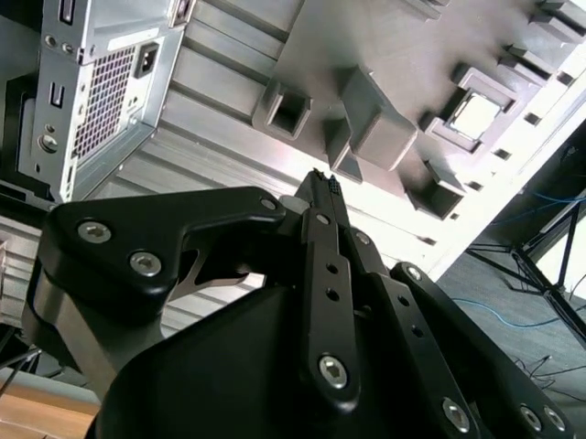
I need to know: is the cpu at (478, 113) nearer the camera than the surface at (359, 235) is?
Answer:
no
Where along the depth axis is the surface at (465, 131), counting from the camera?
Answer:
32.5 cm
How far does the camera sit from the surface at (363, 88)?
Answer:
26.7 cm
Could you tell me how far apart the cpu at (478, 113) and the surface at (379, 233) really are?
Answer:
15.8 cm
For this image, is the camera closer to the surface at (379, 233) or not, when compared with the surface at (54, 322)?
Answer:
no
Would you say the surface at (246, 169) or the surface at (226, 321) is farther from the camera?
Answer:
the surface at (246, 169)
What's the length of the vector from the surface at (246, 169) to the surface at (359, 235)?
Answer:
25.6 cm
